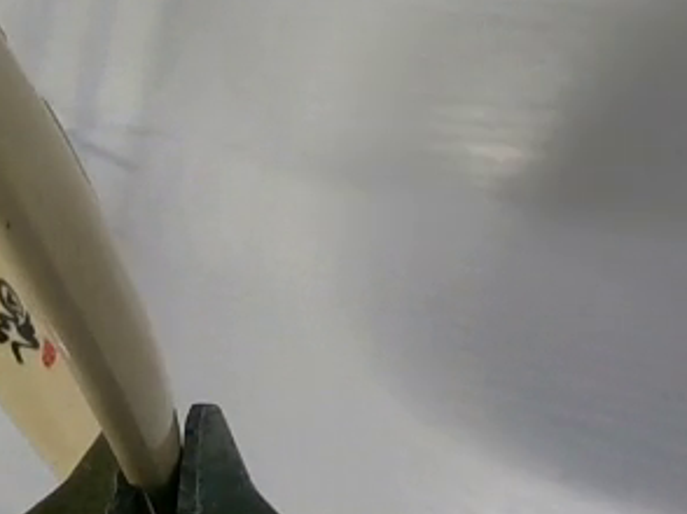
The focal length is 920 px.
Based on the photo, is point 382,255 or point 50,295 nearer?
point 50,295

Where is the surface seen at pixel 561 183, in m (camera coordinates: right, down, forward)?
(0.055, -0.019, 0.248)

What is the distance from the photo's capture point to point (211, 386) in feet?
1.101

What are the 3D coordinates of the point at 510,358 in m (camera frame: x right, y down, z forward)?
(0.044, 0.028, 0.257)

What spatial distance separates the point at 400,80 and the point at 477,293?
0.222 ft

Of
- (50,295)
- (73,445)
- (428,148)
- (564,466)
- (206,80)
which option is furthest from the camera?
(206,80)

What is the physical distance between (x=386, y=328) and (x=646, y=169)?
0.289 ft

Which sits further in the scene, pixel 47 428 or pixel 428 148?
pixel 428 148

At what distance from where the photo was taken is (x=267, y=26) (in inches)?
12.42

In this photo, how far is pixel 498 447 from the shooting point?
10.21 inches

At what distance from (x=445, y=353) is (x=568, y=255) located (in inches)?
1.83

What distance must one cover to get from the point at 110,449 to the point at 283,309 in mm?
201

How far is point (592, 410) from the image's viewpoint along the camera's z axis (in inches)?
9.54

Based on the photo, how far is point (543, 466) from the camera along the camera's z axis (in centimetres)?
25.0

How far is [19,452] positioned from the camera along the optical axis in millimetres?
427

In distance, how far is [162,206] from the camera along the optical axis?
0.353 metres

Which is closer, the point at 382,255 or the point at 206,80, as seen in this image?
the point at 382,255

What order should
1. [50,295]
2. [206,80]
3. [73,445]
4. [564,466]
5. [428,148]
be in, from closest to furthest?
[50,295] < [73,445] < [564,466] < [428,148] < [206,80]

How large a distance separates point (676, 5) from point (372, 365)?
5.03 inches

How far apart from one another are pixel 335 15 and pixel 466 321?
0.106 metres

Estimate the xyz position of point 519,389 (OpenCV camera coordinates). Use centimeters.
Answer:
(4.7, 3.6, 25.5)

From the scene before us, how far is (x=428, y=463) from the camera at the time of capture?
0.274 meters

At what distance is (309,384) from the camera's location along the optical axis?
30.4cm
